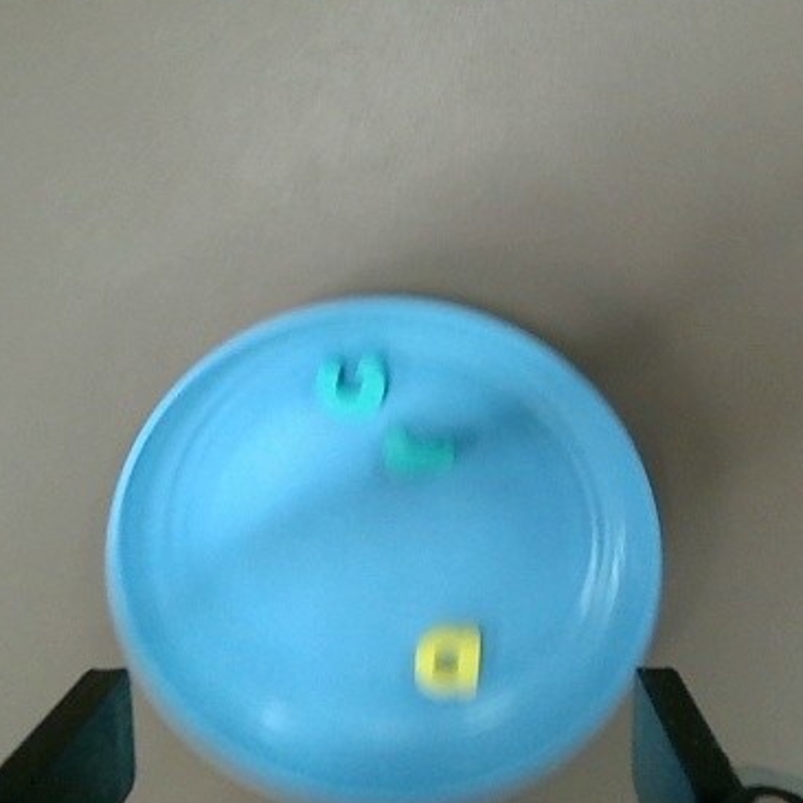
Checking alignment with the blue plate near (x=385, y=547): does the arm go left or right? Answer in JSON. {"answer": "left"}
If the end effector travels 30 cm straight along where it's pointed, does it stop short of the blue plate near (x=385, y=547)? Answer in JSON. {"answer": false}
